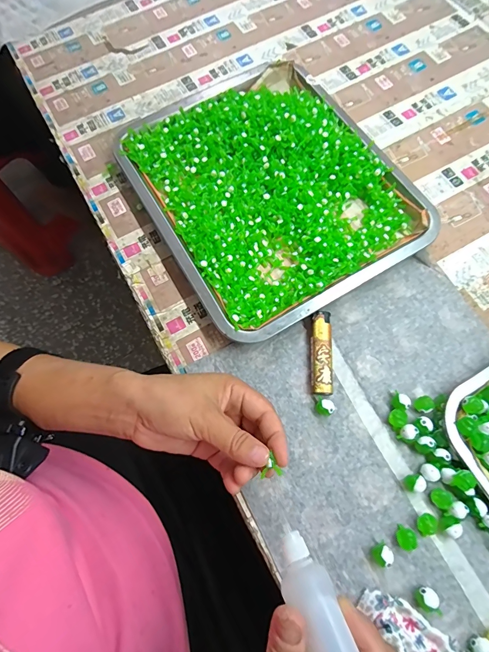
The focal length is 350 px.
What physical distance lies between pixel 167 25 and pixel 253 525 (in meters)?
0.66

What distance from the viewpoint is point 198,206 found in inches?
14.92

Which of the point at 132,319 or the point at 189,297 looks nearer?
the point at 189,297

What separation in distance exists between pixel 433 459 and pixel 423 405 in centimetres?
4.6

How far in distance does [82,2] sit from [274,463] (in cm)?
71.4

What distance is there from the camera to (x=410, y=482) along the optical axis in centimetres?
29.2

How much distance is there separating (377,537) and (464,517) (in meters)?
0.07

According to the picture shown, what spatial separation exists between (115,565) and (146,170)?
15.67 inches

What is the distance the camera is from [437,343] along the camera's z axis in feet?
1.10

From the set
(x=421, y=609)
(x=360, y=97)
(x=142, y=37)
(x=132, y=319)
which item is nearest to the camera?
(x=421, y=609)

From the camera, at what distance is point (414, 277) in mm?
358

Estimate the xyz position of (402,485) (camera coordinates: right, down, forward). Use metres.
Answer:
(0.138, 0.140, 0.298)

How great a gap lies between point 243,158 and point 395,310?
241 mm

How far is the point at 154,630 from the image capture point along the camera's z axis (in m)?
0.29

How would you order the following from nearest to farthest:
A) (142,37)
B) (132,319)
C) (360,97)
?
(360,97)
(142,37)
(132,319)

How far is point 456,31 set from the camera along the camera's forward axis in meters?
0.47

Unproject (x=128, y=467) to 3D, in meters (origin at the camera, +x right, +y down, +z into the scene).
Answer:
(-0.135, 0.166, 0.408)

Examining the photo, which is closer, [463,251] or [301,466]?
[301,466]

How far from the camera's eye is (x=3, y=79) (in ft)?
2.65

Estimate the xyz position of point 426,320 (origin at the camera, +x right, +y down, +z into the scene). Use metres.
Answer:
(0.183, -0.005, 0.343)

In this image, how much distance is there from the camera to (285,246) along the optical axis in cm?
37.2

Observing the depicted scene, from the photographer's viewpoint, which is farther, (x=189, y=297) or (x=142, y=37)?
(x=142, y=37)

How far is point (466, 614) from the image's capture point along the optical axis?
26.5 cm
